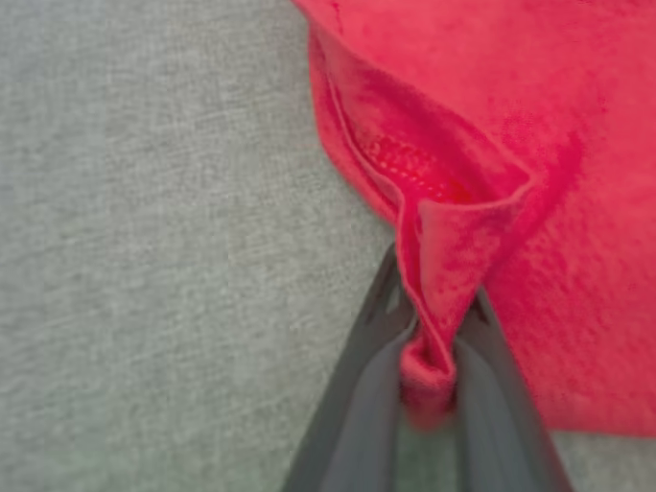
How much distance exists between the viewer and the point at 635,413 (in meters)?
0.078

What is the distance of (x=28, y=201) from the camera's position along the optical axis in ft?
0.380

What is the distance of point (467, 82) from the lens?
0.349ft

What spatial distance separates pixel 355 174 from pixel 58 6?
108 mm

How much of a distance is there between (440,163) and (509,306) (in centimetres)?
3.4

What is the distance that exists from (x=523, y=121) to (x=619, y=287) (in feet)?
0.138

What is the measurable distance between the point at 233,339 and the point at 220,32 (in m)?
0.086

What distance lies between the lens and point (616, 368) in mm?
79

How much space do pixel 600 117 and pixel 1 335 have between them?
0.135 metres

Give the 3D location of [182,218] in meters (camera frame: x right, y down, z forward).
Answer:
(-0.031, -0.006, 0.109)

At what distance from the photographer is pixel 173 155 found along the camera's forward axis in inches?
4.59

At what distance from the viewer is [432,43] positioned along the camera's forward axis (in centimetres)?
11.2

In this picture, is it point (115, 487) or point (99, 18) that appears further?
point (99, 18)

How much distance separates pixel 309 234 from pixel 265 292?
15 mm

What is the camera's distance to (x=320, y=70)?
0.386 ft

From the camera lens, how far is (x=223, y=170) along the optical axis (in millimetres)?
113

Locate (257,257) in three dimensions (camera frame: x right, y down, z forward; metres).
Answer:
(-0.014, 0.002, 0.103)

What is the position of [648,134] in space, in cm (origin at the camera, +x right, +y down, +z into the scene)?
(7.3, -2.6, 9.5)

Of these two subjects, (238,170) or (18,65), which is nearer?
(238,170)

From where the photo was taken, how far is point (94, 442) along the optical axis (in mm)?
93

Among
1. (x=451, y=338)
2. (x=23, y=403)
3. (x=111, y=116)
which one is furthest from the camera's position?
(x=111, y=116)

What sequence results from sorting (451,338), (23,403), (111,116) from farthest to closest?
(111,116) > (23,403) > (451,338)
